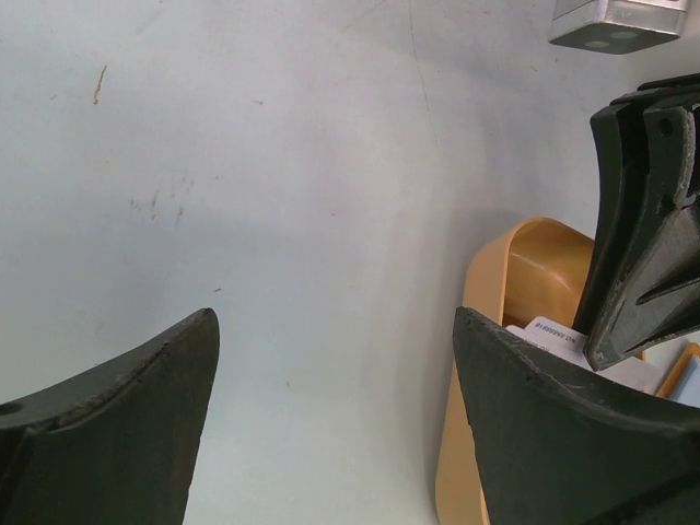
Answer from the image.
At what distance from the camera does the spot at pixel column 207, row 51 appear?
(A) 41.4 cm
(B) 27.3 cm
=> B
Could you work out the distance between the spot at pixel column 207, row 51 and the spot at pixel column 570, row 22?
(A) 19.3 cm
(B) 9.6 cm
=> A
10 cm — is the spot at pixel column 615, row 256 closer than that to the camera?
(A) No
(B) Yes
=> A
How far from the spot at pixel column 207, row 150 is the spot at pixel column 615, row 256?
(A) 32.0 cm
(B) 21.5 cm
=> B
